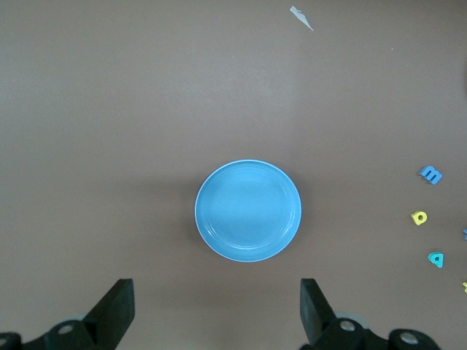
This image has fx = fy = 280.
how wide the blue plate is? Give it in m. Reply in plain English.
Probably around 0.195 m.
